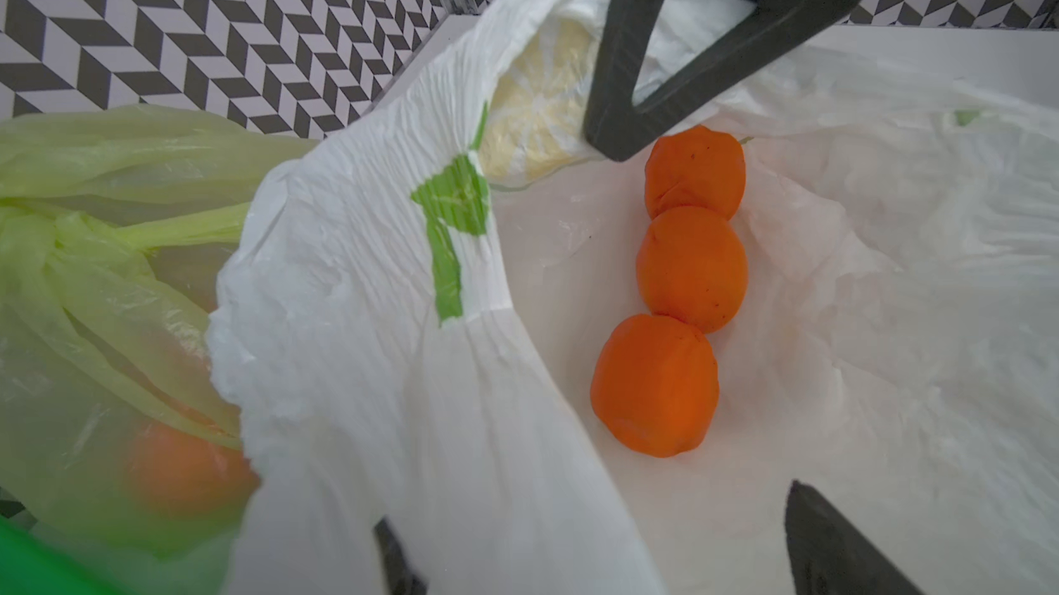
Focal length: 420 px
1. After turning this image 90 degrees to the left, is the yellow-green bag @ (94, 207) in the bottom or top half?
Bottom
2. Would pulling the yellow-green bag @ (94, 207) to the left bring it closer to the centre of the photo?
No
